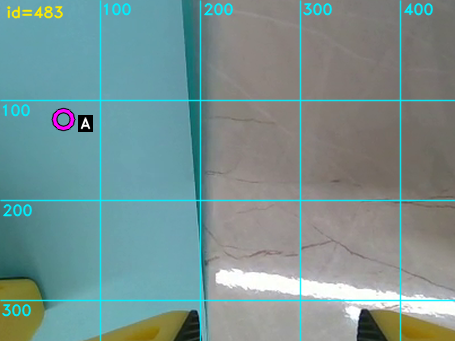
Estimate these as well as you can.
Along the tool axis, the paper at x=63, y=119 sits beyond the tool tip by 2 in.
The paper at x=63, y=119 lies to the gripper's left.
